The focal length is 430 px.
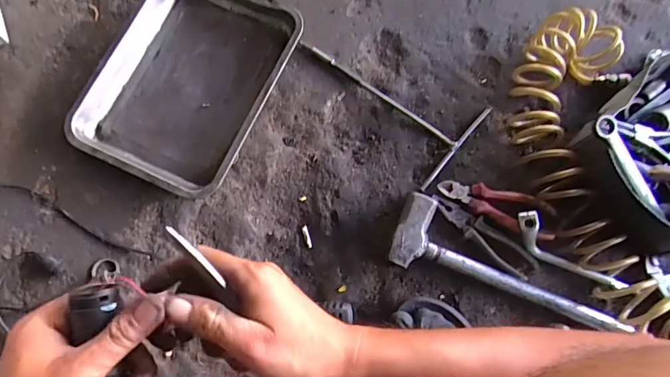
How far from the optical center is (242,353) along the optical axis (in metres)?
0.273

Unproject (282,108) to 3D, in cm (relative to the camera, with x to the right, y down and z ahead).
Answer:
(-8.6, -13.0, 71.2)

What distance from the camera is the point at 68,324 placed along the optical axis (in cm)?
28.3

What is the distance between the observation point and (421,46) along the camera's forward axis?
73.3 cm

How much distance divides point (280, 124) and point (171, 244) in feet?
0.831

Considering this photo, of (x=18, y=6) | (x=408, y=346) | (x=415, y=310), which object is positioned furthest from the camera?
(x=18, y=6)

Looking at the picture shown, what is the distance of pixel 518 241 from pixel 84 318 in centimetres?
54.9

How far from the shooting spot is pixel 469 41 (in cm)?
72.8

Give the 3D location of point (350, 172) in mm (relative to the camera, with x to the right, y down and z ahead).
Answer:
(24, -25, 687)

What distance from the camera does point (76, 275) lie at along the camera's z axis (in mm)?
631

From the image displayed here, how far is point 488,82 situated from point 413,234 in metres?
0.294

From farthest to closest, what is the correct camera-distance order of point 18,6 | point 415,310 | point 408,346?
point 18,6
point 415,310
point 408,346

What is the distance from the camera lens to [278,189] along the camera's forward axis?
0.688 metres

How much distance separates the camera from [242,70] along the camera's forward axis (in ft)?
2.357

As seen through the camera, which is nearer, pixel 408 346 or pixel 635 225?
pixel 408 346

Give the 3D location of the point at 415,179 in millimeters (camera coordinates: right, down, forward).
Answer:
(124, -13, 673)

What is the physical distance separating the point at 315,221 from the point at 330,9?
1.199ft

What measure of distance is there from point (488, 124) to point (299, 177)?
1.018 feet

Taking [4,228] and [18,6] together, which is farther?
[18,6]

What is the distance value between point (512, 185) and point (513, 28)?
26.8 cm

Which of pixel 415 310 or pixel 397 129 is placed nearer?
pixel 415 310

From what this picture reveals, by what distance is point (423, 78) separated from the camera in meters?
0.717

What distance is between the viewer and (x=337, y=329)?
1.015 ft
